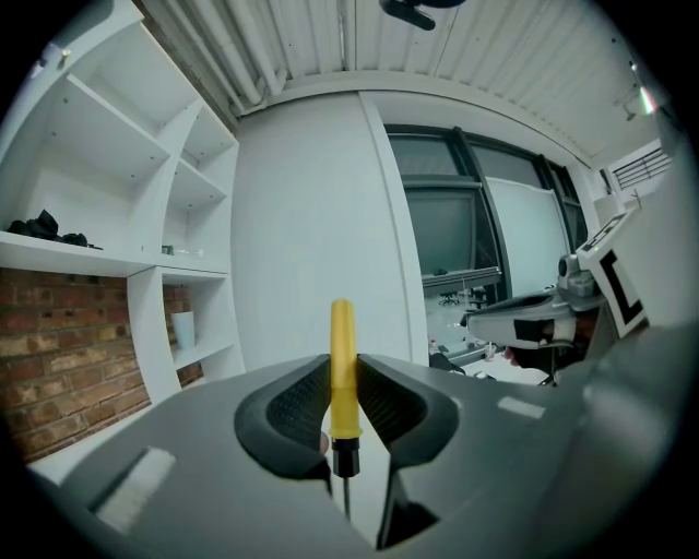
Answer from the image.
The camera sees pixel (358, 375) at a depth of 10.3 cm.
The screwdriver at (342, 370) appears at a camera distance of 10.4 cm.
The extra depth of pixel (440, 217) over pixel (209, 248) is 80.6 cm.
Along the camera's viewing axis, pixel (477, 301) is 137.7 cm out.
